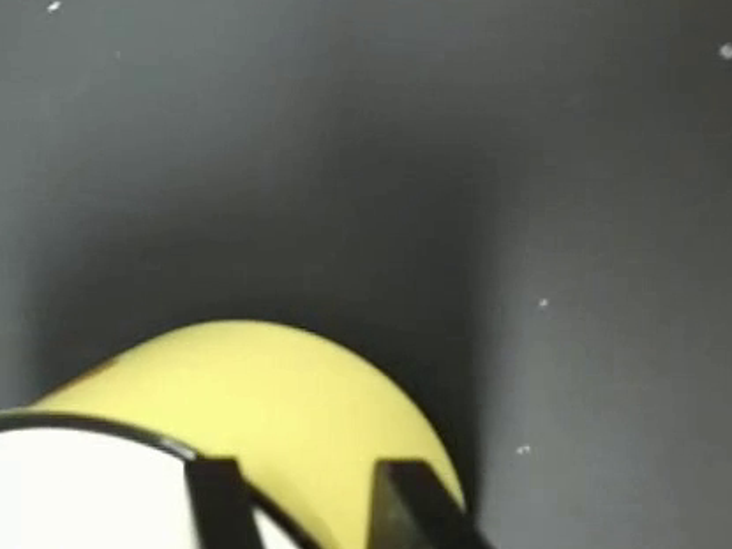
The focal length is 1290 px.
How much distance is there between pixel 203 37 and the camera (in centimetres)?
25.1

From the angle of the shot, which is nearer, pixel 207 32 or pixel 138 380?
pixel 138 380

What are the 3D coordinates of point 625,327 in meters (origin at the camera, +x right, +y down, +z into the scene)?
(0.046, 0.010, 0.255)

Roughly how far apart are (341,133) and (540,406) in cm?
6.5

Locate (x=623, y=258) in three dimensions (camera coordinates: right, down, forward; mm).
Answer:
(45, -2, 252)

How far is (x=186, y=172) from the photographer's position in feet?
0.846

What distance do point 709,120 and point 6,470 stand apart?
0.136 m

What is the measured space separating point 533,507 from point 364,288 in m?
0.055

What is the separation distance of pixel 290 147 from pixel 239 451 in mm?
80

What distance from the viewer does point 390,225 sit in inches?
10.05

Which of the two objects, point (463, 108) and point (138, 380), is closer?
point (138, 380)

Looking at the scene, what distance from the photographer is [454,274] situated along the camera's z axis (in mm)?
256

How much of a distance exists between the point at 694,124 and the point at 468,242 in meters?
0.043

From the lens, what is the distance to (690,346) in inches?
10.02

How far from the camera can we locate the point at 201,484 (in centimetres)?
15.6

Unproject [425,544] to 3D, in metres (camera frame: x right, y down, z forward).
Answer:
(0.007, 0.030, 0.147)

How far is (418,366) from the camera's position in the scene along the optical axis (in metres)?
0.262

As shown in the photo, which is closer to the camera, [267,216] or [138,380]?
[138,380]

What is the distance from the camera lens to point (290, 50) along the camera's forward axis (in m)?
0.249

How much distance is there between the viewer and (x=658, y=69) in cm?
24.3
